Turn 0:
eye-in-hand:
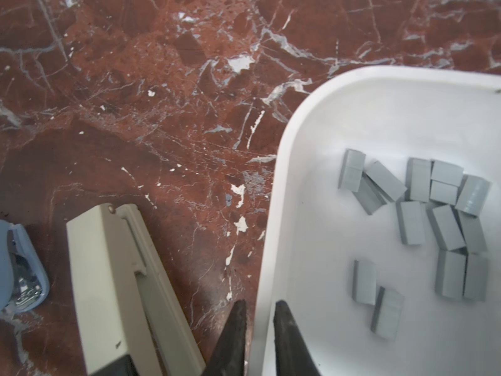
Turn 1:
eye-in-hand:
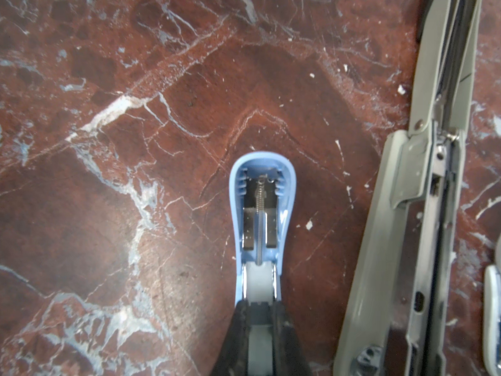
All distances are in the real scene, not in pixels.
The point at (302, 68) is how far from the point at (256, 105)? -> ~4.4 cm
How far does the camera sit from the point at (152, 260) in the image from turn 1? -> ~12.2 cm
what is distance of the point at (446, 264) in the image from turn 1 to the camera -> ~9.7 cm
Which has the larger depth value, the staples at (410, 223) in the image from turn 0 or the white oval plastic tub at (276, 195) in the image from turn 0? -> the staples
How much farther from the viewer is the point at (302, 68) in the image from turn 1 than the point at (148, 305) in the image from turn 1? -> ~3.1 cm
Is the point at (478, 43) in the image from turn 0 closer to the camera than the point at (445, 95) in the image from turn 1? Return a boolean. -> false
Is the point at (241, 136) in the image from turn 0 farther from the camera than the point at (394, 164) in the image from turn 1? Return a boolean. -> true
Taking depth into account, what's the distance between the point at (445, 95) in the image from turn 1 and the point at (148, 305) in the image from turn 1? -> ~20.3 cm
